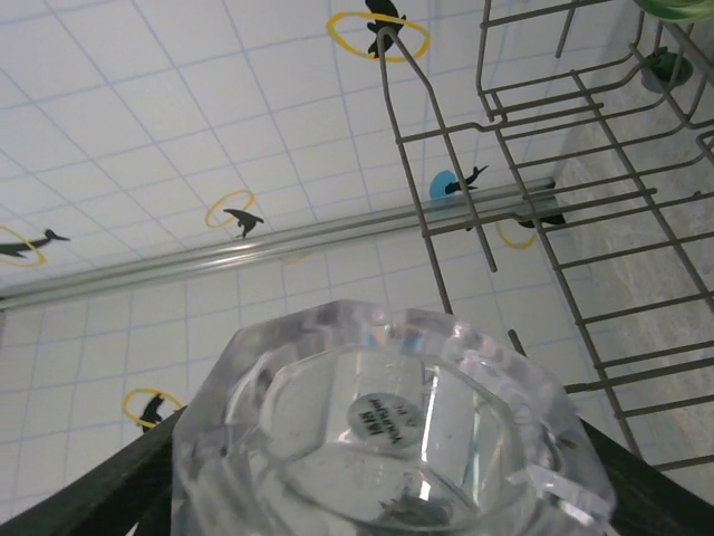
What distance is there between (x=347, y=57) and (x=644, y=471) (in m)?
0.46

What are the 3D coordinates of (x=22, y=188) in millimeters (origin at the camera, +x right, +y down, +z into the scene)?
(-426, -101, 543)

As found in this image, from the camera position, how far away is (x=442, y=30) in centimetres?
43.7

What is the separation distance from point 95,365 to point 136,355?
7.1 cm

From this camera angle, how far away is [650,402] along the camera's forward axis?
0.51 m

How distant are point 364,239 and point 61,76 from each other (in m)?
0.45

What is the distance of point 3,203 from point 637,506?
722mm

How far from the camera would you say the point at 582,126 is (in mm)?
538

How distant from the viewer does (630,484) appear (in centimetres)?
6.2

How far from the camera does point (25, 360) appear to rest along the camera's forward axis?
2.366 feet

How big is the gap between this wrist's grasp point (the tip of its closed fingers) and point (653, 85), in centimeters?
38.5

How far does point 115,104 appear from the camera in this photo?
45.5 cm

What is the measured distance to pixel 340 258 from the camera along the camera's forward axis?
0.72 metres

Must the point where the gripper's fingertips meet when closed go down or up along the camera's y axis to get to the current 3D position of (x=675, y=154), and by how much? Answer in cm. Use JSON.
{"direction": "up", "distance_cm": 13.7}

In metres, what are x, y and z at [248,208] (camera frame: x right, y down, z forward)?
(-0.169, -0.090, 0.654)

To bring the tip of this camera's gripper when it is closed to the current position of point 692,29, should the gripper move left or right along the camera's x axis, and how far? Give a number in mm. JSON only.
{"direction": "right", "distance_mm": 257}

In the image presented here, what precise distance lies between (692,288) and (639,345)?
0.13m

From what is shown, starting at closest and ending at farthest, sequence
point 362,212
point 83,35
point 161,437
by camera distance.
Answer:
1. point 161,437
2. point 83,35
3. point 362,212

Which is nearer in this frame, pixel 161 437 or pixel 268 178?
pixel 161 437

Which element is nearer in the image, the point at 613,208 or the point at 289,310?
the point at 613,208

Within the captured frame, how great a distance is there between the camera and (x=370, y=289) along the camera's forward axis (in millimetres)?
697

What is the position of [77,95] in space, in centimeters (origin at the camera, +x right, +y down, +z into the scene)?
(-28.9, -17.6, 43.9)

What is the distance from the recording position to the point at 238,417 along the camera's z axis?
0.275 ft

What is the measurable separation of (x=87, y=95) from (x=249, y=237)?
1.063 ft

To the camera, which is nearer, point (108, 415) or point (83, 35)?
point (83, 35)

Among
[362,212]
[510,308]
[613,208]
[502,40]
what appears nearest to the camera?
[502,40]

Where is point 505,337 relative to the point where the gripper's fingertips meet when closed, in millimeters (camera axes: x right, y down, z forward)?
(211, 67, 547)
